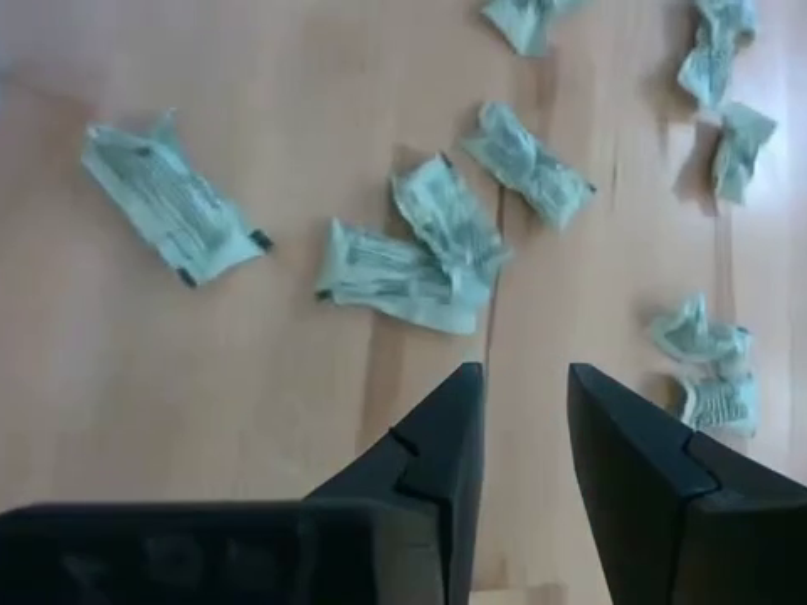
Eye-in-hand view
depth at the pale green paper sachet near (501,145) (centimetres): 21.0
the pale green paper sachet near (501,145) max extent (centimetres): 5.1
